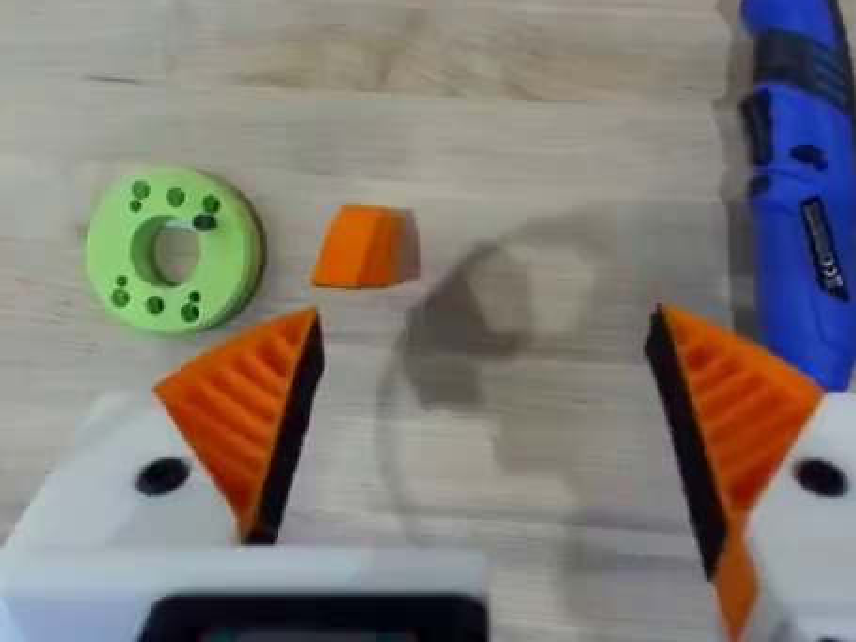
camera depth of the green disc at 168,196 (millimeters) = 359
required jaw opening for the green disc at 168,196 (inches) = 3.6
